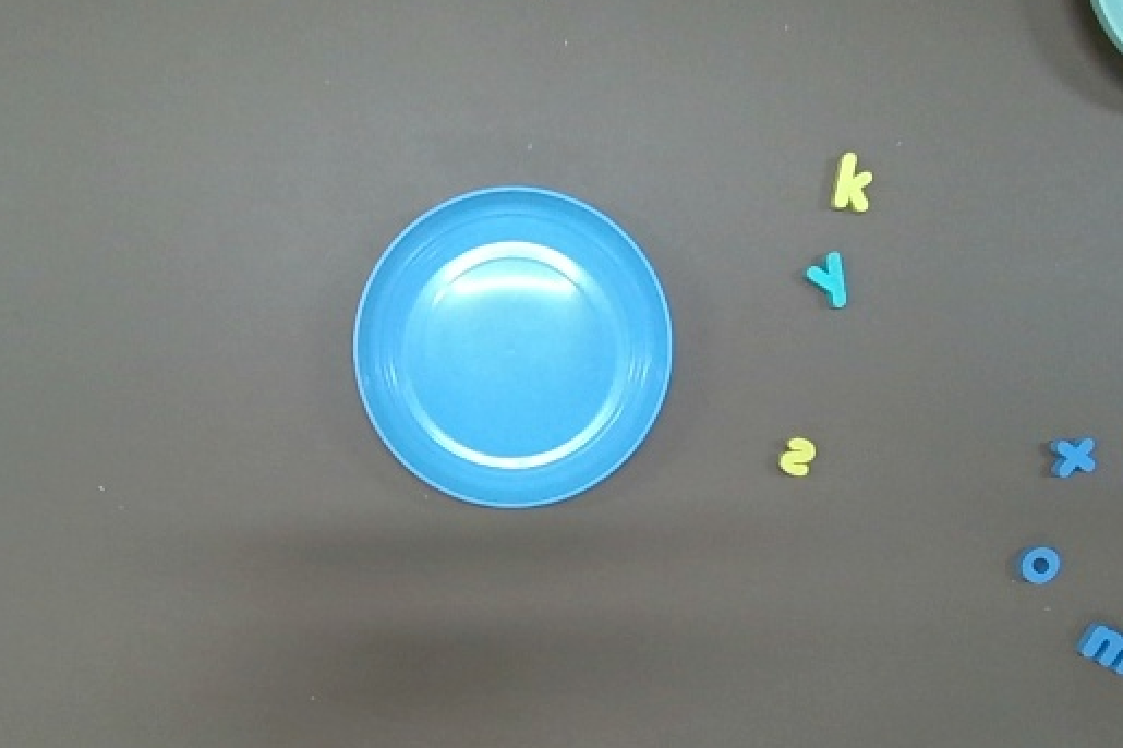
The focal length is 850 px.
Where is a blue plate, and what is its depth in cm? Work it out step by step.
Location: (513, 319)
Endpoints: (512, 188), (512, 507)
Size in the image = 507 - 188 = 319 px
True size ~ 19.8 cm
Depth = focal length * true size / size in the image = 850 * 19.8 / 319 = 52.8 cm
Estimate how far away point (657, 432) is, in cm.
55.6
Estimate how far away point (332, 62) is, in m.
0.525
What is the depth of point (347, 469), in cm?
56.2
